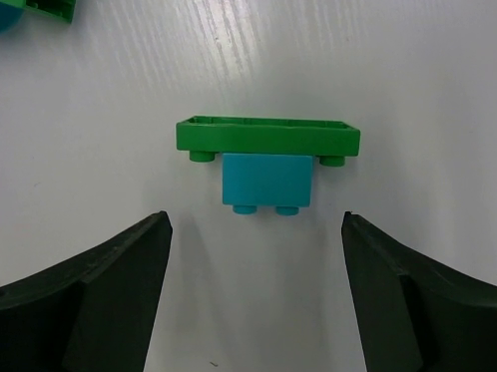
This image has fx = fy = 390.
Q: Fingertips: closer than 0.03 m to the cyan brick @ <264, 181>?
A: yes
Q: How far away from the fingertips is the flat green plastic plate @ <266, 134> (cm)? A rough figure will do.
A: approximately 4 cm
